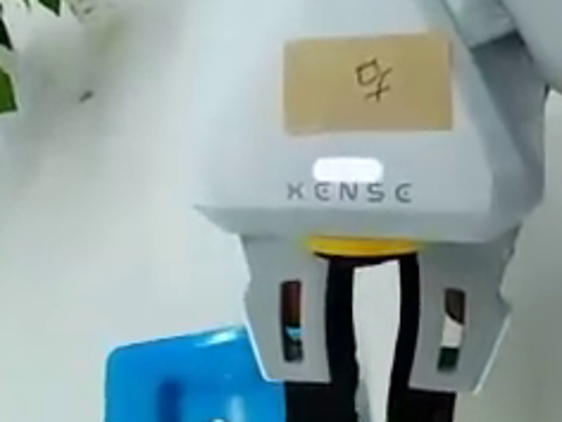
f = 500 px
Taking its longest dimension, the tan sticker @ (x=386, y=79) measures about 1.0 inches.
